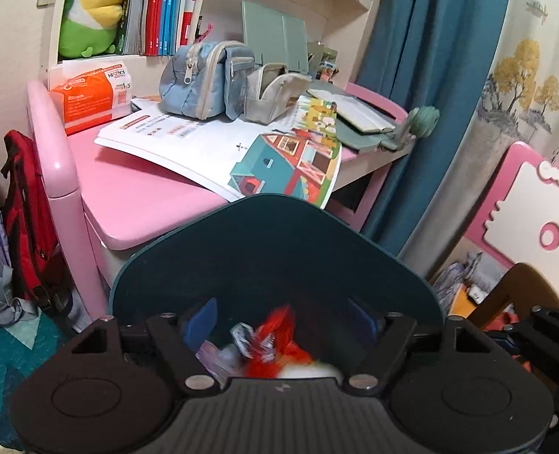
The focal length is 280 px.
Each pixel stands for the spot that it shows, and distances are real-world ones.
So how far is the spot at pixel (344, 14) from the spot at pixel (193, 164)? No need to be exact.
43 in
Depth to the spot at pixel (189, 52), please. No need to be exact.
11 in
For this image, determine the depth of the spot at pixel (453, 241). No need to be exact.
38 in
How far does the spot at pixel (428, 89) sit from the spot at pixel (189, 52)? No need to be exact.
37 in
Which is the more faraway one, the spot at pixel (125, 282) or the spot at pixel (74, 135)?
the spot at pixel (74, 135)
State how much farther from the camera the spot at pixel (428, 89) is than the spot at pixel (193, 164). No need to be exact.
24 in
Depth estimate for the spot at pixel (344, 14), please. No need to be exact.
35 in
